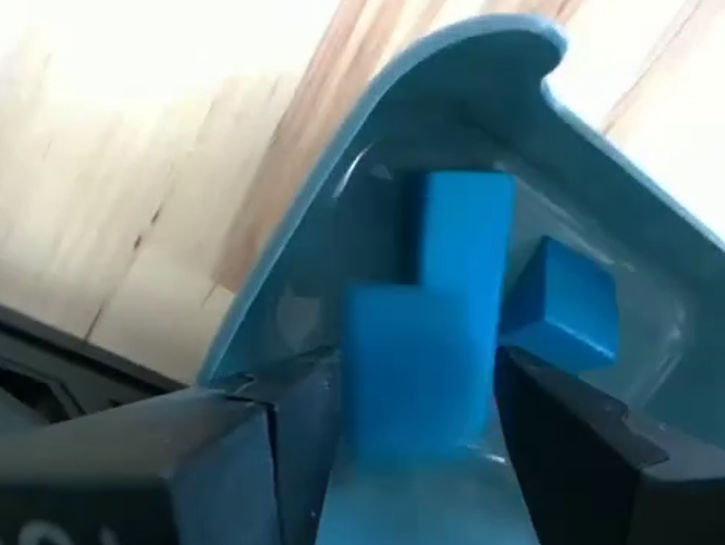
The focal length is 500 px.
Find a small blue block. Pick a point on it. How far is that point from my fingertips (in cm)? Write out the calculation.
Where the fingertips would meet: pixel (420, 370), depth ≈ 11.0 cm
Small blue block: pixel (562, 306), depth ≈ 13.9 cm
Ahead = object depth − fingertip depth = 13.9 − 11.0 = 2.9 cm
Right of the fingertips ≈ 4.2 cm
Down from the fingertips ≈ -1.3 cm
Distance = √(ahead² + right² + down²) = √(2.9² + 4.2² + (-1.3)²) = 5.3 cm
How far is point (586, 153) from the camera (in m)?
0.113
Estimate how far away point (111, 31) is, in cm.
11.5
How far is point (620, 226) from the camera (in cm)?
14.0
